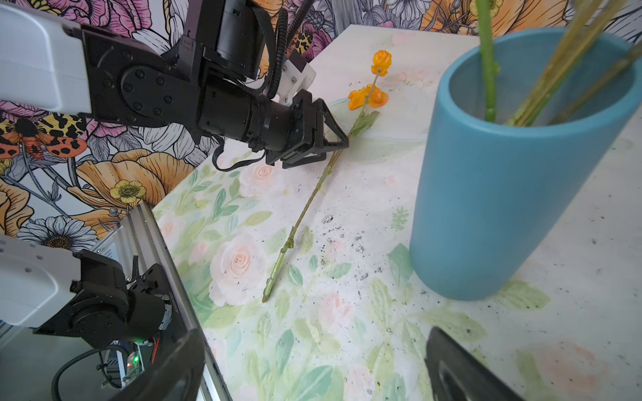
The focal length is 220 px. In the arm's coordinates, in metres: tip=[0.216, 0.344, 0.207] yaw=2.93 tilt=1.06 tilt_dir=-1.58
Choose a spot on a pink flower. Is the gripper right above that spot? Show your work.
Pink flower: at (333, 308)
Spot straight below the gripper: (371, 353)
Offset right in the image: about -0.042 m
Offset up in the image: about 0.048 m
Image right, in the arm's axes = (cos(yaw), sin(yaw)) = (cos(2.93), sin(2.93)) = (-0.978, 0.210)
Image up, in the arm's axes = (-sin(yaw), cos(yaw)) = (-0.210, -0.978)
Move = offset right * image right + offset up * image up = -0.042 * (-0.978, 0.210) + 0.048 * (-0.210, -0.978) = (0.031, -0.056) m
Target = tip + move = (0.216, 0.344) + (0.031, -0.056) = (0.247, 0.288) m
Distance to move = sqrt(0.031^2 + (-0.056)^2) = 0.064 m
Lined up (within 0.02 m)? 0.064 >= 0.02, so no
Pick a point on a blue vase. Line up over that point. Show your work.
Blue vase: at (502, 178)
Spot straight below the gripper: (371, 353)
Offset right in the image: about 0.093 m
Offset up in the image: about 0.060 m
Image right, in the arm's axes = (cos(yaw), sin(yaw)) = (cos(2.93), sin(2.93)) = (-0.978, 0.210)
Image up, in the arm's axes = (-sin(yaw), cos(yaw)) = (-0.210, -0.978)
Move = offset right * image right + offset up * image up = 0.093 * (-0.978, 0.210) + 0.060 * (-0.210, -0.978) = (-0.104, -0.039) m
Target = tip + move = (0.216, 0.344) + (-0.104, -0.039) = (0.112, 0.305) m
Distance to move = sqrt((-0.104)^2 + (-0.039)^2) = 0.111 m
Already lined up (within 0.02 m)? 0.111 >= 0.02, so no
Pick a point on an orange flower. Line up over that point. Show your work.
Orange flower: at (382, 60)
Spot straight below the gripper: (371, 353)
Offset right in the image: about 0.086 m
Offset up in the image: about 0.416 m
Image right, in the arm's axes = (cos(yaw), sin(yaw)) = (cos(2.93), sin(2.93)) = (-0.978, 0.210)
Image up, in the arm's axes = (-sin(yaw), cos(yaw)) = (-0.210, -0.978)
Move = offset right * image right + offset up * image up = 0.086 * (-0.978, 0.210) + 0.416 * (-0.210, -0.978) = (-0.171, -0.389) m
Target = tip + move = (0.216, 0.344) + (-0.171, -0.389) = (0.045, -0.045) m
Distance to move = sqrt((-0.171)^2 + (-0.389)^2) = 0.425 m
Already lined up (within 0.02 m)? 0.425 >= 0.02, so no
